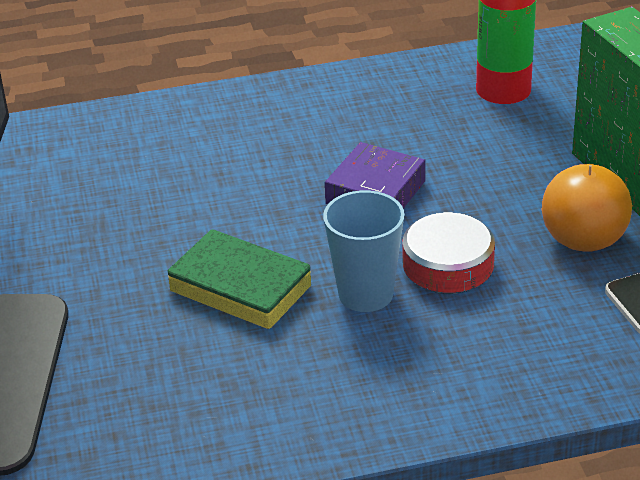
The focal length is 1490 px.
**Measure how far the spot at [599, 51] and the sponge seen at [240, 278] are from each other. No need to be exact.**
approximately 0.4 m

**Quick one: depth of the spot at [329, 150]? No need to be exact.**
approximately 1.6 m

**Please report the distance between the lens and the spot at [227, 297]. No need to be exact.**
approximately 1.3 m

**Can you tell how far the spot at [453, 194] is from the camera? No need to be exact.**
approximately 1.5 m

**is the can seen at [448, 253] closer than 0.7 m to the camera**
no

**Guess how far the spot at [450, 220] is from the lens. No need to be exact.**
approximately 1.4 m

